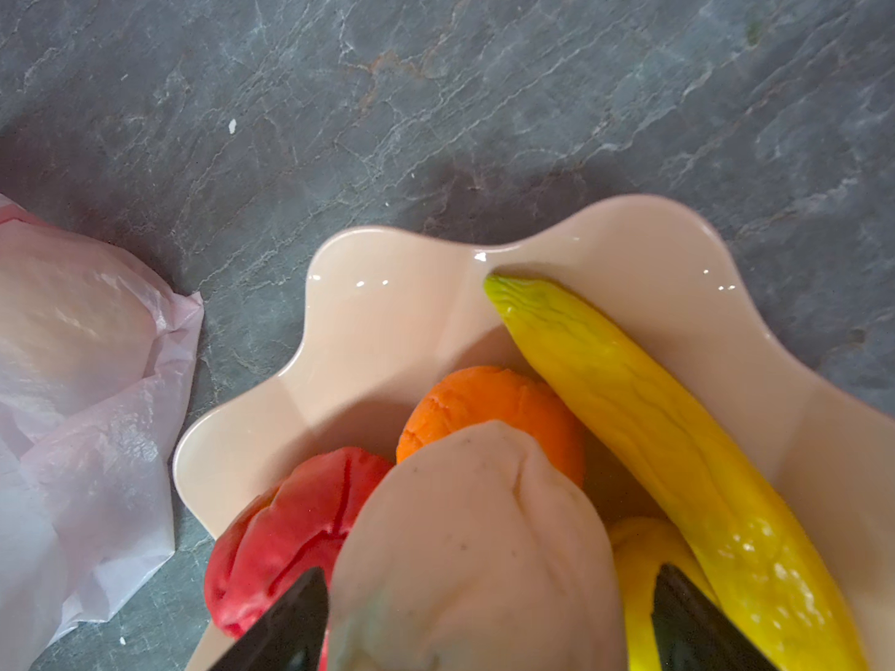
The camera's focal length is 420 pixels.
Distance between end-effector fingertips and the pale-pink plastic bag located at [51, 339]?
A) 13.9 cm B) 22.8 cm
B
